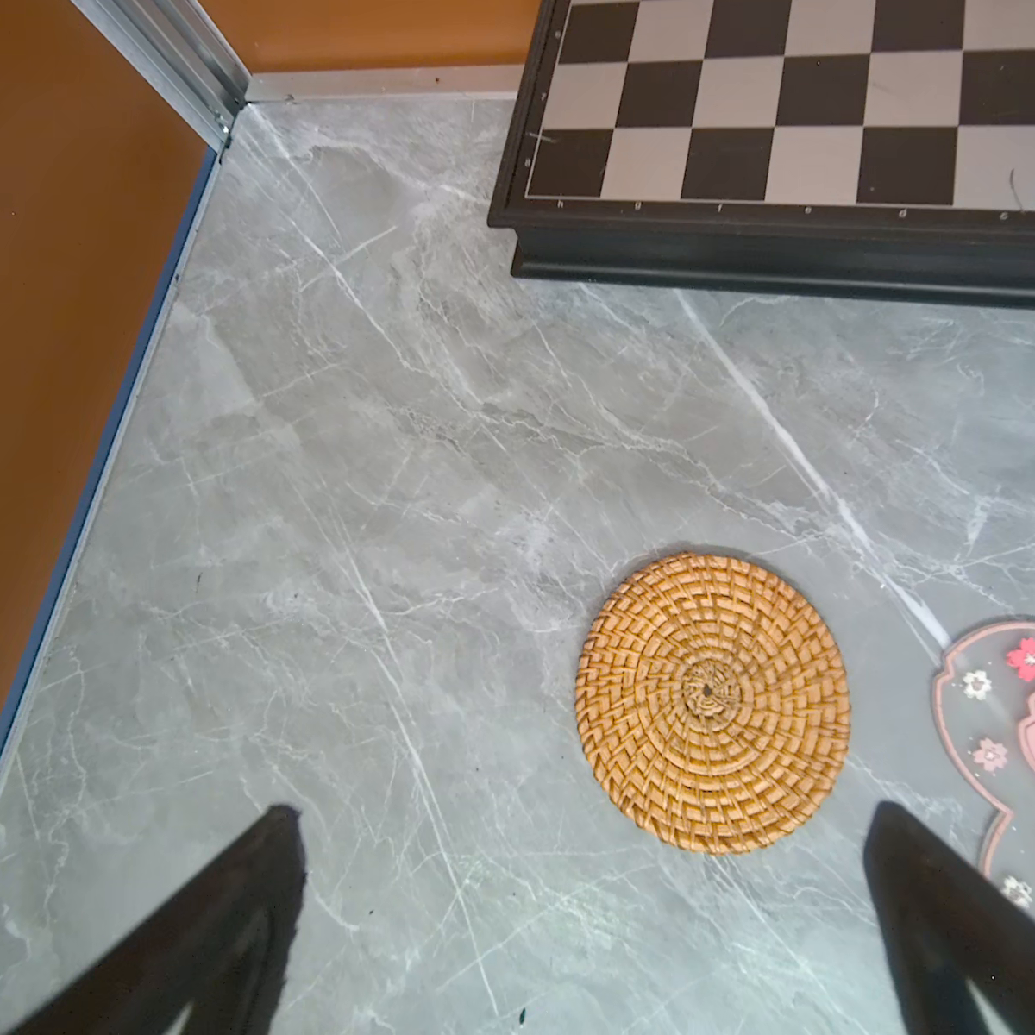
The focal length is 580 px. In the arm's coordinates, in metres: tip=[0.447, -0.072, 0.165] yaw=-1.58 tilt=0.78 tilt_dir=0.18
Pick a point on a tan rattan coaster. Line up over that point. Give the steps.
Tan rattan coaster: at (711, 704)
Going straight down, the gripper lands at: (644, 758)
Gap right in the picture ≈ 0.027 m
Gap up in the picture ≈ 0.019 m
Picture right, in the arm's axes = (cos(yaw), sin(yaw)) = (cos(-1.58), sin(-1.58)) = (-0.009, -1.000)
Picture up, in the arm's axes = (-sin(yaw), cos(yaw)) = (1.000, -0.009)
Move = gap right · picture right + gap up · picture up = 0.027 · (-0.009, -1.000) + 0.019 · (1.000, -0.009) = (0.019, -0.027) m
Target = tip + move = (0.447, -0.072) + (0.019, -0.027) = (0.466, -0.099) m
Distance to move = √(0.019² + (-0.027)²) = 0.033 m
Lined up already (within 0.02 m)? 0.033 ≥ 0.02, so no
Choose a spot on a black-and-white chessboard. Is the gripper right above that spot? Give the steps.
Black-and-white chessboard: at (917, 117)
Going straight down, the gripper lands at: (644, 758)
Gap right in the picture ≈ 0.123 m
Gap up in the picture ≈ 0.234 m
Picture right, in the arm's axes = (cos(yaw), sin(yaw)) = (cos(-1.58), sin(-1.58)) = (-0.009, -1.000)
Picture up, in the arm's axes = (-sin(yaw), cos(yaw)) = (1.000, -0.009)
Move = gap right · picture right + gap up · picture up = 0.123 · (-0.009, -1.000) + 0.234 · (1.000, -0.009) = (0.233, -0.125) m
Target = tip + move = (0.447, -0.072) + (0.233, -0.125) = (0.680, -0.197) m
Distance to move = √(0.233² + (-0.125)²) = 0.264 m
Lined up (within 0.02 m)? 0.264 ≥ 0.02, so no
